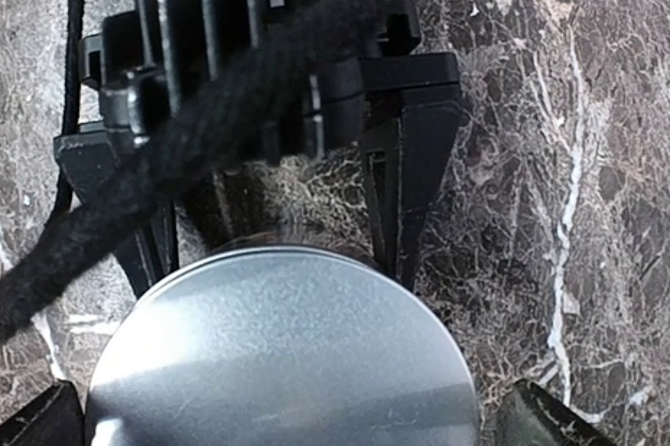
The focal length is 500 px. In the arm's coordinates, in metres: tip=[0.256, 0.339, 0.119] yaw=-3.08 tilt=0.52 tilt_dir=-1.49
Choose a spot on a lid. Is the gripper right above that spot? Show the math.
Lid: at (283, 388)
Where the gripper would land: (293, 416)
Error right in the image ≈ -0.001 m
Error up in the image ≈ 0.009 m
Image right, in the arm's axes = (cos(yaw), sin(yaw)) = (cos(-3.08), sin(-3.08)) = (-0.998, -0.062)
Image up, in the arm's axes = (-sin(yaw), cos(yaw)) = (0.062, -0.998)
Move = error right × image right + error up × image up = -0.001 × (-0.998, -0.062) + 0.009 × (0.062, -0.998) = (0.002, -0.009) m
Goal = tip + move = (0.256, 0.339) + (0.002, -0.009) = (0.258, 0.330) m
Distance to move = √(0.002² + (-0.009)²) = 0.009 m
Lined up (within 0.02 m)? 0.009 < 0.02, so yes
